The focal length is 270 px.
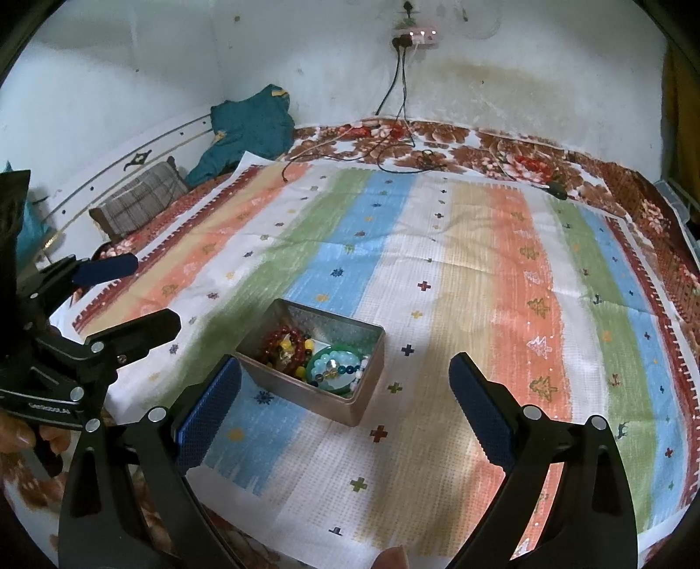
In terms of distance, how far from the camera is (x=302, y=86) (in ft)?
3.113

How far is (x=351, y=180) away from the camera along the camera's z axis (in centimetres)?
70.4

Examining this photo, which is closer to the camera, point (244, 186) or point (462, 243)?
point (462, 243)

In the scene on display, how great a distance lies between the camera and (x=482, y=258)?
427mm

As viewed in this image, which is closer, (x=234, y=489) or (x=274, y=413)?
(x=234, y=489)

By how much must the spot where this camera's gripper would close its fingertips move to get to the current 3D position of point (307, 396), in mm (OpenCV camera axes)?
(-43, 73, 119)

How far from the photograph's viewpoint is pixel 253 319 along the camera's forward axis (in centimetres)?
37.8

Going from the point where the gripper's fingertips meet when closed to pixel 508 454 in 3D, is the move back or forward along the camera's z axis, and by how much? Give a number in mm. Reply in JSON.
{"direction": "back", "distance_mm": 71}

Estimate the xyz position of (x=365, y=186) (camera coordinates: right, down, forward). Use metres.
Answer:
(0.042, -0.257, 0.665)

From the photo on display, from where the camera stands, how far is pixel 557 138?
0.687 meters

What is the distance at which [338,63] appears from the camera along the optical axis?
2.721ft

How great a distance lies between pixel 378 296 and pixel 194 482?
0.352 m

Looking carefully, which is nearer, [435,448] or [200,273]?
[435,448]

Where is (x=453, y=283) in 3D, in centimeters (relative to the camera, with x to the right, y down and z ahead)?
(16.0, -0.4, 39.4)

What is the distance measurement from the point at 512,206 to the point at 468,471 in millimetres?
589

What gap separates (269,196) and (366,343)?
55.1cm

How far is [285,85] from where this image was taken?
0.966 meters

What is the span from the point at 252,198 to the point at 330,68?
71.1cm

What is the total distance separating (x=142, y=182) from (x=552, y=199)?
4.372 ft

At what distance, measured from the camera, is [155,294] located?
44.6 centimetres

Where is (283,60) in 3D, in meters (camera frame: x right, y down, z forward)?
(-0.299, -1.021, 0.871)

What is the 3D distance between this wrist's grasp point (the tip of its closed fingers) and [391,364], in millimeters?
200

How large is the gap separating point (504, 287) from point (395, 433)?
0.279 metres

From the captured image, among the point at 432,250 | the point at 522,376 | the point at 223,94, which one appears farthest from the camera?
the point at 223,94

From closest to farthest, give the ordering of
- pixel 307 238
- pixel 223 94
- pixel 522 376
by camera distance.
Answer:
1. pixel 522 376
2. pixel 307 238
3. pixel 223 94

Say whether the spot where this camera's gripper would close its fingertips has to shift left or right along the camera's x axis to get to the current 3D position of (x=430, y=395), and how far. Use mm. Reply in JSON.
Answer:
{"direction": "right", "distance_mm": 89}

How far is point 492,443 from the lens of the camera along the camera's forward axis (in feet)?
0.223
